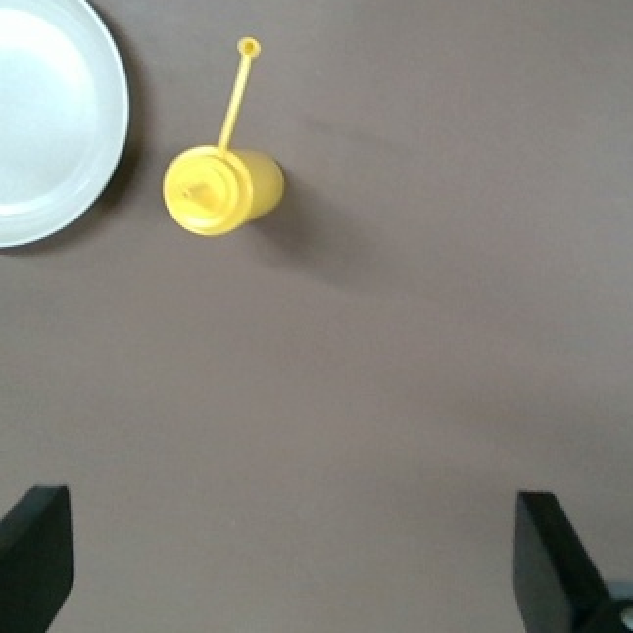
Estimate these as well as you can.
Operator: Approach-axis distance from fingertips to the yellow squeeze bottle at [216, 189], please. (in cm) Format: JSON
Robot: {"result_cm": 23.9}
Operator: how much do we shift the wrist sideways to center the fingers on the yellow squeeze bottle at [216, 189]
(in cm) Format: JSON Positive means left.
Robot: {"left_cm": 5.6}
